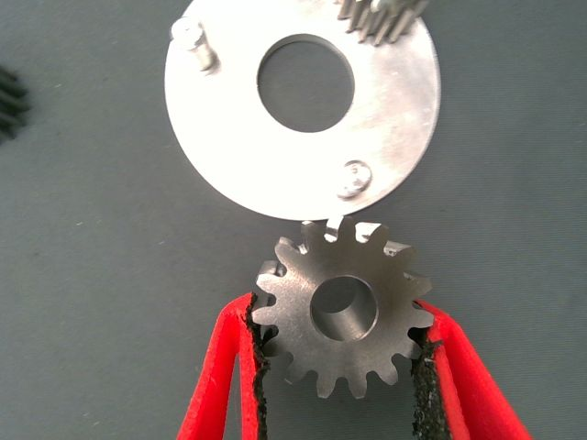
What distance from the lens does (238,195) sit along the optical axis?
0.551ft

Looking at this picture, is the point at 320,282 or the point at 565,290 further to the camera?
the point at 565,290

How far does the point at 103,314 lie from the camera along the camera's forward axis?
6.57 inches

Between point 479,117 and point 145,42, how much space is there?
171 millimetres

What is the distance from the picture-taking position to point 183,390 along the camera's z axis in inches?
6.67

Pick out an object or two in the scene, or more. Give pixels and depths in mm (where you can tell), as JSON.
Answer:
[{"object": "planetary gear", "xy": [341, 307]}, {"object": "disc", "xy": [230, 137], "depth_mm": 168}]

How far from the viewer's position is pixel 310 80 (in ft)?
0.579

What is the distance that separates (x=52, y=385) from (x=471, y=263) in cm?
21.2

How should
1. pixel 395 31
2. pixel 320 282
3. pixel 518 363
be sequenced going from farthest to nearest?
pixel 518 363
pixel 395 31
pixel 320 282

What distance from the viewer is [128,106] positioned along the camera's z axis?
16.9 cm

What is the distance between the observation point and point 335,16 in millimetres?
171

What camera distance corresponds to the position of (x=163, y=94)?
0.170 m

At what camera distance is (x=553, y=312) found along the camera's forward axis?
186mm

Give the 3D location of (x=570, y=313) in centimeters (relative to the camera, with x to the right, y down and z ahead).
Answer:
(14.3, 4.7, 18.6)

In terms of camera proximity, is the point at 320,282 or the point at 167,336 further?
the point at 167,336

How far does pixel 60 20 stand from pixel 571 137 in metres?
0.264

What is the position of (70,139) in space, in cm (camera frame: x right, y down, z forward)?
(-10.8, -4.0, 16.7)

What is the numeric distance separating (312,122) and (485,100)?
92 mm
